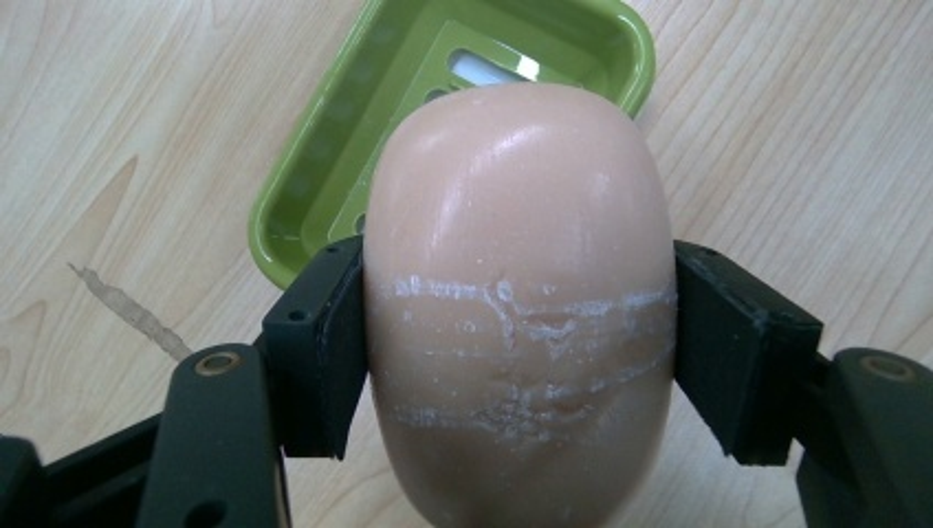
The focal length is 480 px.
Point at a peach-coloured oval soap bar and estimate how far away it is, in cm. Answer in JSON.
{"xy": [520, 247], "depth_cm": 6.7}
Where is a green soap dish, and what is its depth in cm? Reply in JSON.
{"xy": [425, 49], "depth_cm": 17.6}
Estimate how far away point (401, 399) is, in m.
0.074
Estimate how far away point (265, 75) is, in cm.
19.4
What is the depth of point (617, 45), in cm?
15.2
